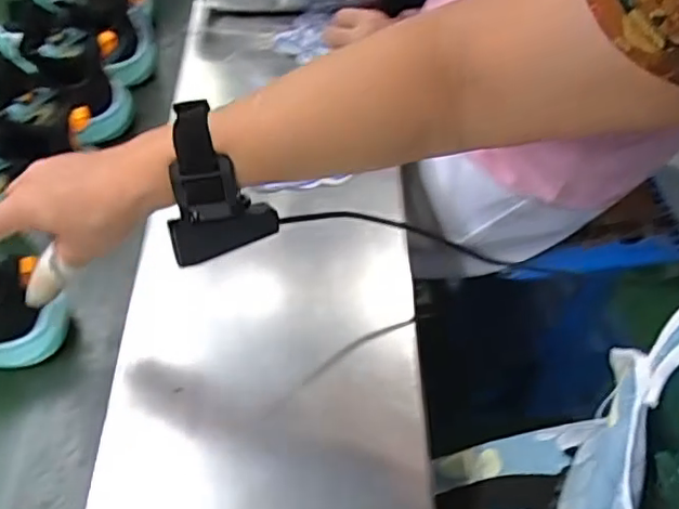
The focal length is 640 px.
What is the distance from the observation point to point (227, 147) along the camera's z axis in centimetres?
36.5

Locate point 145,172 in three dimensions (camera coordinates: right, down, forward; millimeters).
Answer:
(-112, -46, 368)

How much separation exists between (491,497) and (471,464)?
0.126ft

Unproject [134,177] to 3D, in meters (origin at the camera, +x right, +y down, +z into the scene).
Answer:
(-0.119, -0.044, 0.369)

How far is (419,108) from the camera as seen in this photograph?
346mm

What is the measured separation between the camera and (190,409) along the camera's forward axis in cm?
63.6

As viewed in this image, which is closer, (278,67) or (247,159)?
(247,159)

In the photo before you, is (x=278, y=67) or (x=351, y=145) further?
(x=278, y=67)

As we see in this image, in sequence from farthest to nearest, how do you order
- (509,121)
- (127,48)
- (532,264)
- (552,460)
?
(532,264)
(127,48)
(552,460)
(509,121)

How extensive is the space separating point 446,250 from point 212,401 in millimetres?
312

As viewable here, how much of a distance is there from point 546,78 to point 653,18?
0.211 feet

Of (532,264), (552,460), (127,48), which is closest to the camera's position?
(552,460)

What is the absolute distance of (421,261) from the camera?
745mm

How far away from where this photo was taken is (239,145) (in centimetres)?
36.5

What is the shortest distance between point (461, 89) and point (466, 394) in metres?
0.69

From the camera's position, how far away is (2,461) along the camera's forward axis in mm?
784

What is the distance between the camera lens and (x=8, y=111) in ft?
2.00

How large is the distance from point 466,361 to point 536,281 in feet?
0.50

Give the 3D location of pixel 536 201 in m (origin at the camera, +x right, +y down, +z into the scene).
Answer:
(0.216, -0.056, 0.719)

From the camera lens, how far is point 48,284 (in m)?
0.41

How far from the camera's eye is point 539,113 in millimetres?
319

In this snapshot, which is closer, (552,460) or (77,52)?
(552,460)

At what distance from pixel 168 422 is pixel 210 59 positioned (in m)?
0.44
